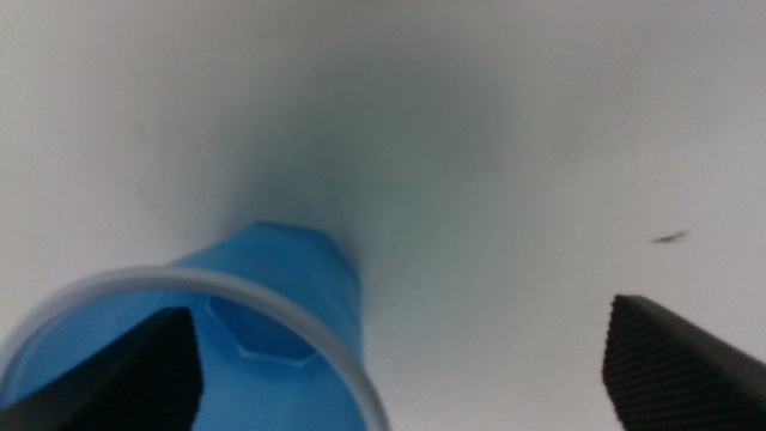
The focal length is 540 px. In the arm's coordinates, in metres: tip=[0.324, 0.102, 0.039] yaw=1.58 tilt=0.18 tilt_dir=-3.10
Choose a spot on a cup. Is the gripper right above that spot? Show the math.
Cup: pixel (277, 281)
Where the gripper would land: (403, 308)
Gap right in the picture ≈ -0.035 m
Gap up in the picture ≈ 0.009 m
Picture right, in the arm's axes = (cos(yaw), sin(yaw)) = (cos(1.58), sin(1.58)) = (-0.009, 1.000)
Picture up, in the arm's axes = (-sin(yaw), cos(yaw)) = (-1.000, -0.009)
Move = gap right × picture right + gap up × picture up = -0.035 × (-0.009, 1.000) + 0.009 × (-1.000, -0.009) = (-0.009, -0.035) m
Target = tip + move = (0.324, 0.102) + (-0.009, -0.035) = (0.315, 0.067) m
Distance to move = √((-0.009)² + (-0.035)²) = 0.036 m
Lined up (within 0.02 m)? 0.036 ≥ 0.02, so no
